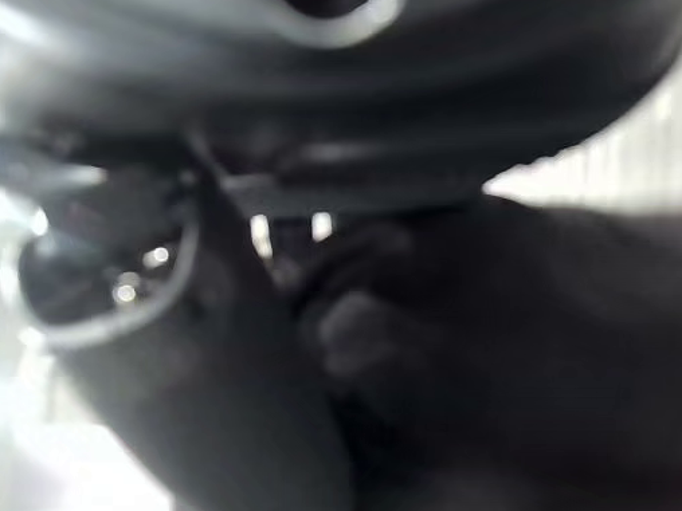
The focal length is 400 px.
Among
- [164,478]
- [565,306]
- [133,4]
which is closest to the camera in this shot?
[133,4]

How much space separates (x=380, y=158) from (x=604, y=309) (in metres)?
0.065

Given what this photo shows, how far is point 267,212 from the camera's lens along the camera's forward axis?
0.087 metres

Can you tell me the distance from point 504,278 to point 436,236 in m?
0.020

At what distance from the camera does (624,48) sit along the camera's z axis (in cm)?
6.4

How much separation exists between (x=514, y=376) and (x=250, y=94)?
0.073 meters

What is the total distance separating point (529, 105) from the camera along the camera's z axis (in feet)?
0.227

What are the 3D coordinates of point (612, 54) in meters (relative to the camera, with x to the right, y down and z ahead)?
(0.042, -0.031, 0.064)

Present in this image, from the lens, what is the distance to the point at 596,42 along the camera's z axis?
2.39 inches

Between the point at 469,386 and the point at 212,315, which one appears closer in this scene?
the point at 212,315

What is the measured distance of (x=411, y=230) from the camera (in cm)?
10.7

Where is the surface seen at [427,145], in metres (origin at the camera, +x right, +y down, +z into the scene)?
(0.015, -0.019, 0.071)

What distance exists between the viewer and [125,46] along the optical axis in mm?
48

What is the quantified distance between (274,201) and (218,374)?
3.7 cm

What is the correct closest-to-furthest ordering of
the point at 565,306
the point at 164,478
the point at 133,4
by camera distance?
1. the point at 133,4
2. the point at 164,478
3. the point at 565,306

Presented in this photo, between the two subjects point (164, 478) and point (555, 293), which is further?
point (555, 293)

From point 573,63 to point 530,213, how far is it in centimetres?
5.5

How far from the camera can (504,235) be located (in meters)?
0.106

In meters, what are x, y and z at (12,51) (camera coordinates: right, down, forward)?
(-0.037, -0.023, 0.048)

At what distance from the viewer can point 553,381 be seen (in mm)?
83

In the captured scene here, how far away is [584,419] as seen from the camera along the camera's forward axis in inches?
3.18

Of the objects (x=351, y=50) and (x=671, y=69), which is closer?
(x=351, y=50)
